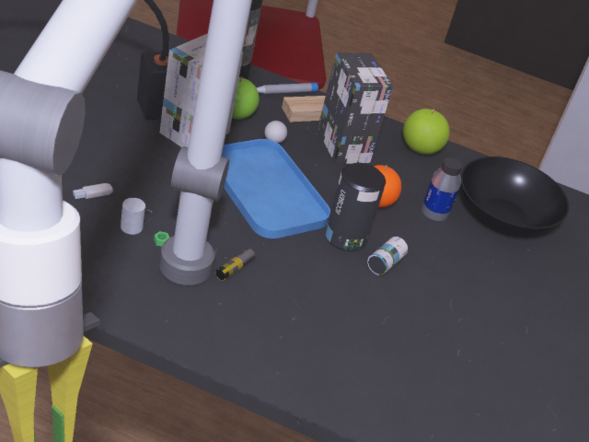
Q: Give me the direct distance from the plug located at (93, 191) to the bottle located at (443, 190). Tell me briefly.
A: Roughly 53 centimeters in a straight line.
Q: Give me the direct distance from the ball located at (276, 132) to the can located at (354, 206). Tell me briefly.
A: Roughly 27 centimeters in a straight line.
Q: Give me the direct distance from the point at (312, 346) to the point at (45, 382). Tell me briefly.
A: Roughly 123 centimeters in a straight line.
